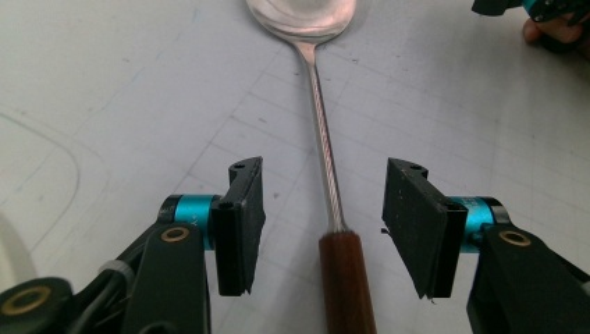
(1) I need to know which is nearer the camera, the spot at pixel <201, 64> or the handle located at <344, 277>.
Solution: handle located at <344, 277>
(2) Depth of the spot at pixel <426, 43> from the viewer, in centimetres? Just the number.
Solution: 21.7
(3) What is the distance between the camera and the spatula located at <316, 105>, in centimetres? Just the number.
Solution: 17.5
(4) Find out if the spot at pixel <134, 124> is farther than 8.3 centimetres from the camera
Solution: Yes.
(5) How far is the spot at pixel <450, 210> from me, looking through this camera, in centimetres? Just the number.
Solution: 7.0
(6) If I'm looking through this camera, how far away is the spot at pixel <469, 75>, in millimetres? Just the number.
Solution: 206
